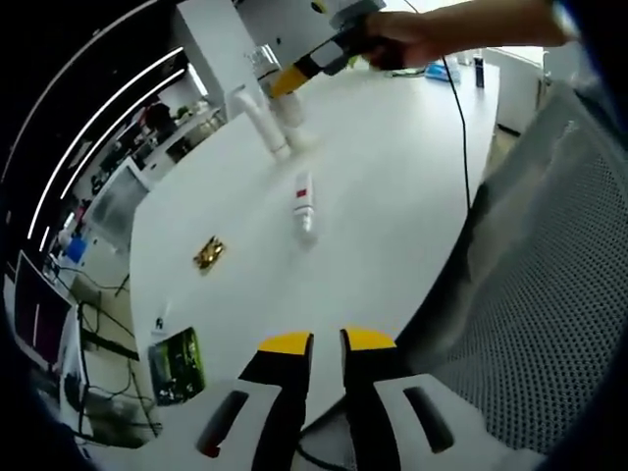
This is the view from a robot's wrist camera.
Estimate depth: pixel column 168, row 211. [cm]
Around 53.3cm
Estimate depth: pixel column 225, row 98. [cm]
Around 127.9cm
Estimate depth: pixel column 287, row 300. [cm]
Around 23.9cm
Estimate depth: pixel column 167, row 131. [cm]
Around 262.8cm
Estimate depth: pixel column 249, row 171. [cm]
Around 46.7cm
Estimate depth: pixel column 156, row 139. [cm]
Around 259.9cm
